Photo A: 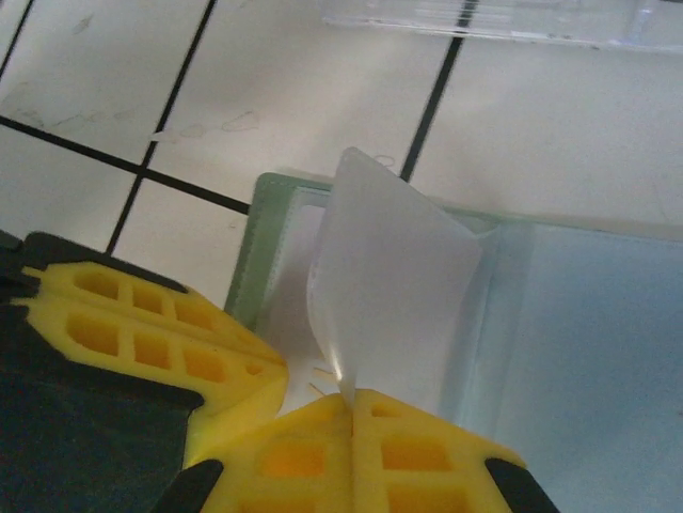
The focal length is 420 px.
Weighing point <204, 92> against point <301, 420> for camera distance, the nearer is point <301, 420>.
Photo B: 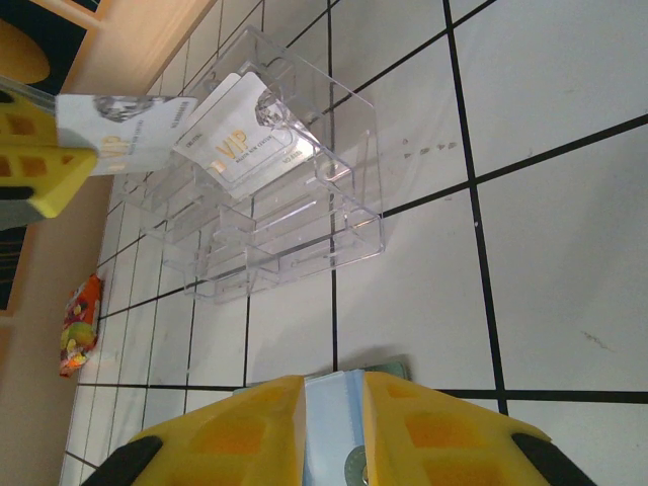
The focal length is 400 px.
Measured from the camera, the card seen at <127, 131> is 7.3 inches away.
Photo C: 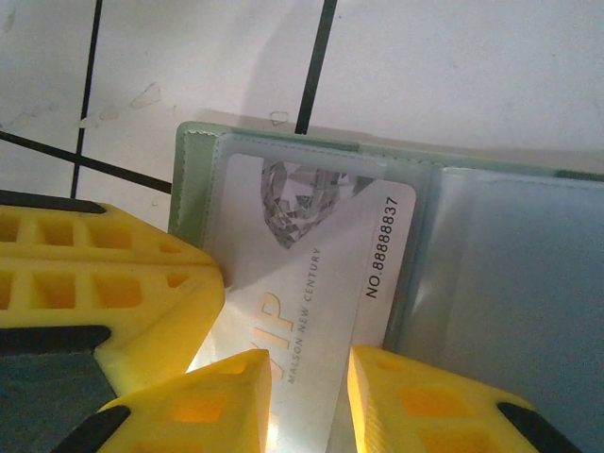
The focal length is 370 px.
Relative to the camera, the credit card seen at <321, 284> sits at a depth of 3.9 inches.
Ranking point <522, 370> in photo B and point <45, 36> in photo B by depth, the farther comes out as point <45, 36> in photo B.
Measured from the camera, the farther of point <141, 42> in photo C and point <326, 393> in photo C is point <141, 42> in photo C.
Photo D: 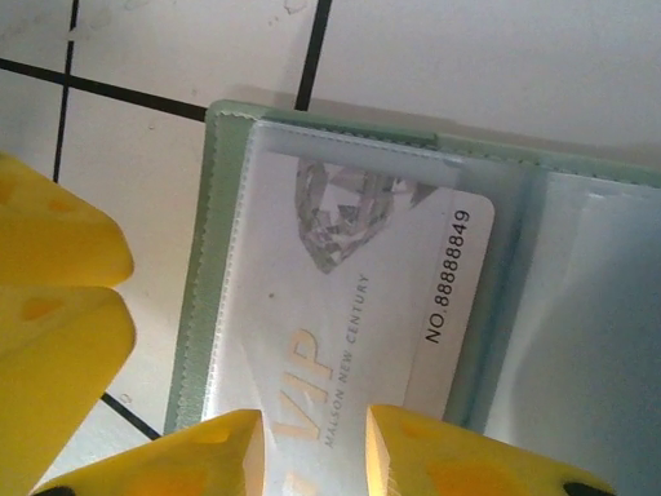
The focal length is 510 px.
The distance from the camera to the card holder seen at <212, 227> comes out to 5.2 inches.
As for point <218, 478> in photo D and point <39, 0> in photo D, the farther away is point <39, 0> in photo D.
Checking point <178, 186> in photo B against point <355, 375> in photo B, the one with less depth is point <355, 375> in photo B.
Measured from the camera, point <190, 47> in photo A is 6.6 inches away.
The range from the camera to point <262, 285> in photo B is 12.5 inches.
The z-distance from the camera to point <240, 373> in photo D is 4.9 inches.
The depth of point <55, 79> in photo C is 6.2 inches.
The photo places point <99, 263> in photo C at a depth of 3.4 inches.
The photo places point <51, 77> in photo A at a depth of 7.3 inches.
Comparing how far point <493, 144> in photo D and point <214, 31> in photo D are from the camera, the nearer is point <493, 144> in photo D.
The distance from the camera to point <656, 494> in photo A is 4.0 inches.
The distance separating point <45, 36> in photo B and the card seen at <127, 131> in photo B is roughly 25.9 inches.
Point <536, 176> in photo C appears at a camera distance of 3.2 inches.
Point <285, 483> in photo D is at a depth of 4.7 inches.
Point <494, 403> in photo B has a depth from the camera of 6.7 inches.
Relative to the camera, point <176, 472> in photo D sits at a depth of 2.7 inches.
